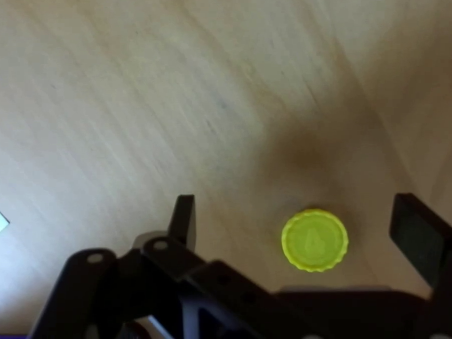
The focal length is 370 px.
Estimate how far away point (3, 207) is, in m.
0.194
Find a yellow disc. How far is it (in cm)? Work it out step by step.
Location: (314, 232)
Opposite edges: (281, 240), (348, 240)
Size in pixels = 348 − 281 = 67 px
Physical size ≈ 3.2 cm
Distance = focal length × physical size ÷ size in pixels = 370 × 3.2 ÷ 67 = 17.7 cm
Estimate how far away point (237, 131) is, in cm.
17.7
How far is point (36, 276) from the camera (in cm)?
20.1
